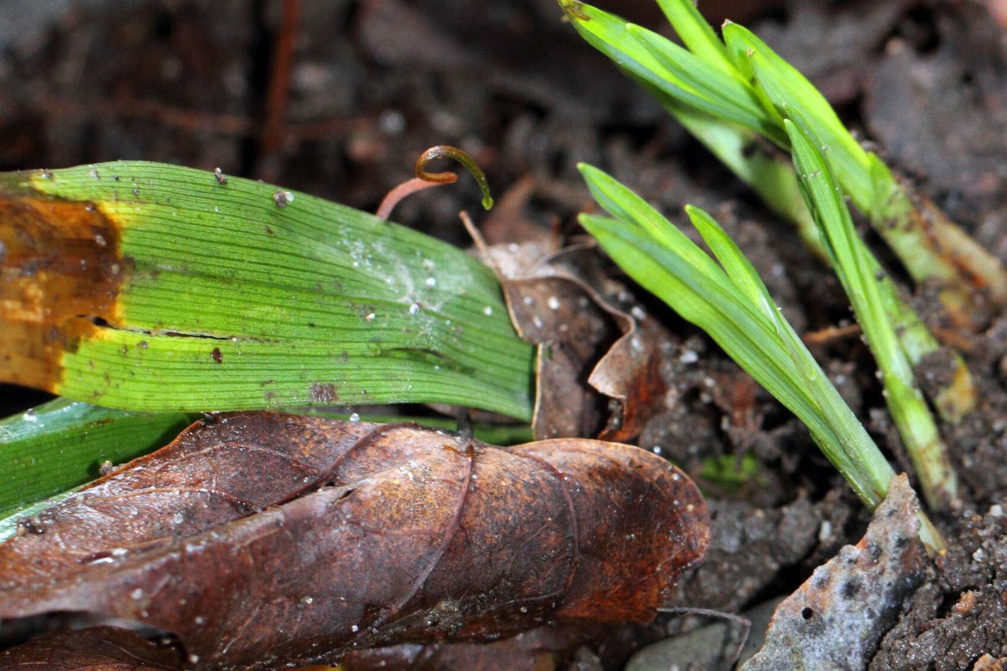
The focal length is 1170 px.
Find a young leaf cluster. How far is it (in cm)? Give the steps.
Position in the image: (737, 321)
Endpoints: (583, 164), (938, 544)
Span in pixels = √((938 − 583)² + (544 − 164)²) = 520 px
True span ≈ 4.8 cm
Depth = focal length × true span ÷ span in pixels = 1170 × 4.8 ÷ 520 = 10.8 cm
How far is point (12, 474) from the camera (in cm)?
10.1
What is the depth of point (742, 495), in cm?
12.6
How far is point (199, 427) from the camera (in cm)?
10.4
